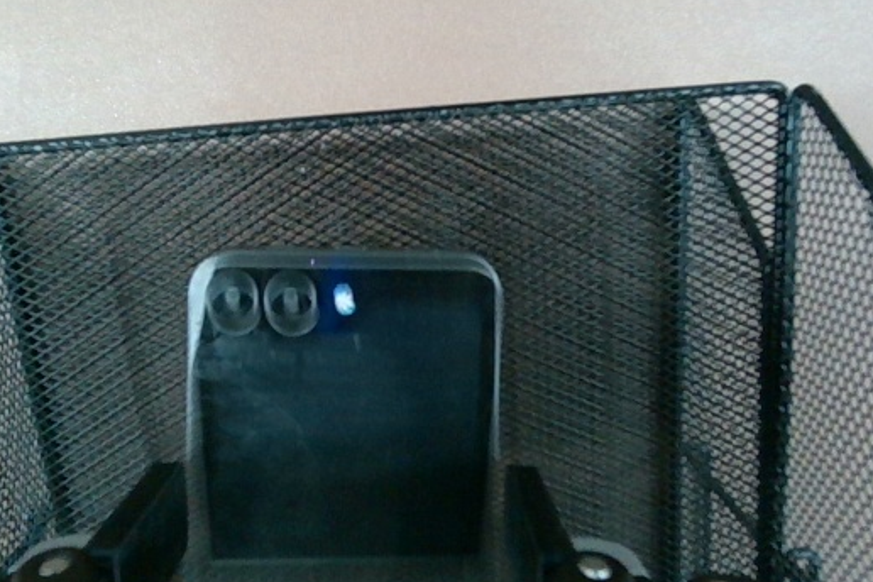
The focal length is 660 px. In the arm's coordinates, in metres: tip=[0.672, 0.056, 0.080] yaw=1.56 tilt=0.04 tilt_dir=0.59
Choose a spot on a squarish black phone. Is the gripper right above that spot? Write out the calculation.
Squarish black phone: at (342, 420)
Going straight down, the gripper lands at: (350, 491)
Error right in the picture ≈ -0.001 m
Error up in the picture ≈ 0.021 m
Picture right, in the arm's axes = (cos(yaw), sin(yaw)) = (cos(1.56), sin(1.56)) = (0.011, 1.000)
Picture up, in the arm's axes = (-sin(yaw), cos(yaw)) = (-1.000, 0.011)
Move = error right × picture right + error up × picture up = -0.001 × (0.011, 1.000) + 0.021 × (-1.000, 0.011) = (-0.021, -0.001) m
Goal = tip + move = (0.672, 0.056) + (-0.021, -0.001) = (0.651, 0.055) m
Distance to move = √((-0.021)² + (-0.001)²) = 0.021 m
Lined up (within 0.02 m)? 0.021 ≥ 0.02, so no
